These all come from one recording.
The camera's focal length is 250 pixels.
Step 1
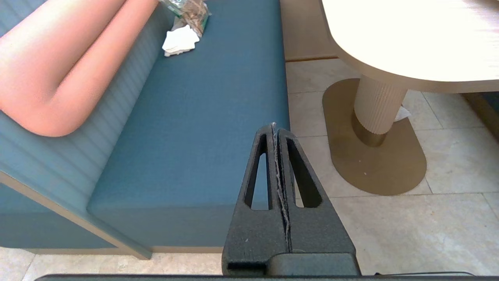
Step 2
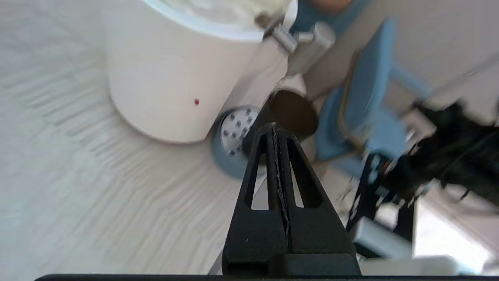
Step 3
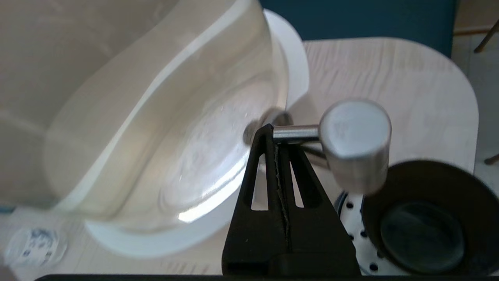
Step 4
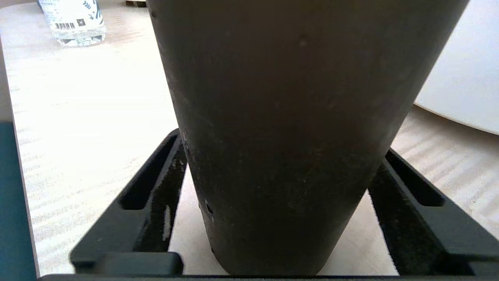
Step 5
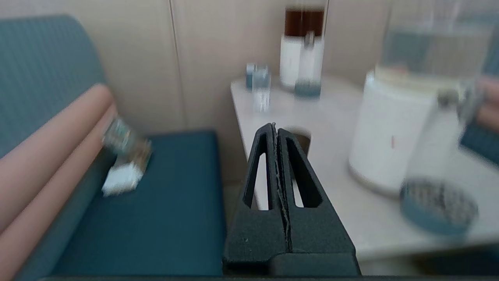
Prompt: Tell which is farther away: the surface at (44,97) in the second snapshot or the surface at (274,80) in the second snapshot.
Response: It's the surface at (274,80) in the second snapshot.

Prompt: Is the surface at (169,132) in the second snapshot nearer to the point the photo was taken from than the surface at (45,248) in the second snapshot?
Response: No

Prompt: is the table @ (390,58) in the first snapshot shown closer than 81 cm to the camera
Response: Yes

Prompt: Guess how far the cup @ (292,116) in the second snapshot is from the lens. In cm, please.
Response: Roughly 36.5 cm.

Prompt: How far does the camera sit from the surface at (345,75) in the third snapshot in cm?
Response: It's 44.0 cm away.

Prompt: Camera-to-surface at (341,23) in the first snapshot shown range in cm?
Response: It's about 44.7 cm away.

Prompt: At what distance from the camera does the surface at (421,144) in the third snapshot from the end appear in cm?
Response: About 33.6 cm.

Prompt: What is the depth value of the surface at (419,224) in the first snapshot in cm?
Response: About 88.2 cm.

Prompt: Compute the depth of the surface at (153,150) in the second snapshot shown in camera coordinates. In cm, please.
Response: 41.5 cm or so.

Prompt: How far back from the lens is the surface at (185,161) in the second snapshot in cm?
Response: 42.9 cm or so.

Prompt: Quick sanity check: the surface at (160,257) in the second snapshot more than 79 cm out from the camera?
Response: No

